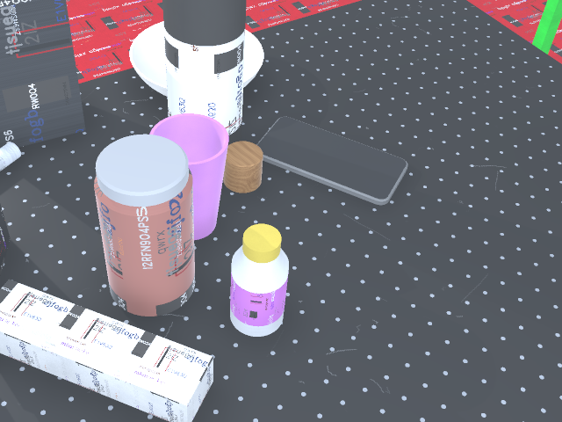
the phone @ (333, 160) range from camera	78.7 centimetres
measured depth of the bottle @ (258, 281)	58.3 centimetres
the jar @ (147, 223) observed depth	55.3 centimetres
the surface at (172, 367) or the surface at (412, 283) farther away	the surface at (412, 283)
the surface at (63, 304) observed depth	59.9 centimetres
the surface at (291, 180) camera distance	77.3 centimetres
